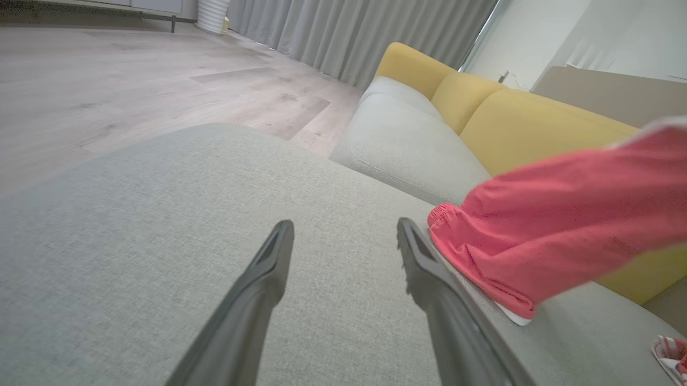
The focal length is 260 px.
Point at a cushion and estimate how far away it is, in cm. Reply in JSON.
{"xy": [399, 146], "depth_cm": 72.9}
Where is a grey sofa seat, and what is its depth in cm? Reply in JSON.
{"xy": [132, 237], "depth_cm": 20.4}
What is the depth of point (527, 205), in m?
0.273
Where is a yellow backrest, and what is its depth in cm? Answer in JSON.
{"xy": [463, 90], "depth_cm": 180.6}
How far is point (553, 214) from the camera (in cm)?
26.0
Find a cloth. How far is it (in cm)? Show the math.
Pixel: (549, 225)
Edge pixels: (549, 159), (607, 272)
Size in the image = sqrt((607 - 549)**2 + (272 - 159)**2) = 127 px
Actual size ~ 12.0 cm
Depth = focal length * actual size / size in the image = 260 * 12.0 / 127 = 24.6 cm
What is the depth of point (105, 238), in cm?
19.7
